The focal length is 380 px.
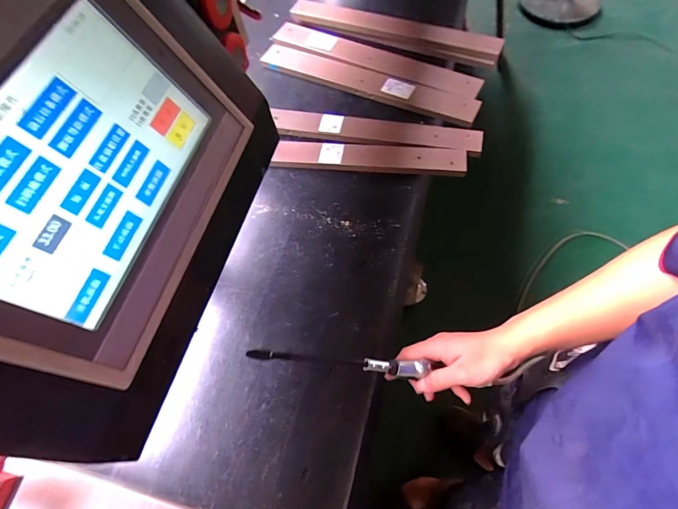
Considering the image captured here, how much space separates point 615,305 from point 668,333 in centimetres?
12.4

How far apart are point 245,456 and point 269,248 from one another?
32.5 cm

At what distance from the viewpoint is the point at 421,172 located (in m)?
0.706

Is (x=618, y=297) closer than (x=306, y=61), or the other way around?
(x=618, y=297)

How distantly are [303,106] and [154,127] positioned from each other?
0.650 meters

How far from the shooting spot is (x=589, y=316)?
394 millimetres

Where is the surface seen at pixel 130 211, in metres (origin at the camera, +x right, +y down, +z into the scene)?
(-0.119, -0.024, 0.221)

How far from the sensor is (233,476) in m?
0.502

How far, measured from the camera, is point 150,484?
512mm

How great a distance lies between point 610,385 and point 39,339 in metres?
0.405

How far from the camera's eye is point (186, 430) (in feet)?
1.755

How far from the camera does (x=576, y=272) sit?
1616 mm

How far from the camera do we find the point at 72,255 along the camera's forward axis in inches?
7.78

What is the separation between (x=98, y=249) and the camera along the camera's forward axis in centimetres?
20.8

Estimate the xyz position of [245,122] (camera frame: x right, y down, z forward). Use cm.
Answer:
(-7.0, -9.9, 28.8)

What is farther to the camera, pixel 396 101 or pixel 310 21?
pixel 310 21

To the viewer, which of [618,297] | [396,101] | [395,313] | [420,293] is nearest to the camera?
[618,297]

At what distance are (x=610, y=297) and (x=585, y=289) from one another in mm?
27

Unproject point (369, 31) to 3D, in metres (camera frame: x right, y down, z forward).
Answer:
(0.078, -0.552, 0.941)

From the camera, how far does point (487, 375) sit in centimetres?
40.6

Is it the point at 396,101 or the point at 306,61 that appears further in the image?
the point at 306,61

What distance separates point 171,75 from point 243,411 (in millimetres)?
449

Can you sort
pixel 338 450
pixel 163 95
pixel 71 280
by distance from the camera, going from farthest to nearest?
pixel 338 450, pixel 163 95, pixel 71 280
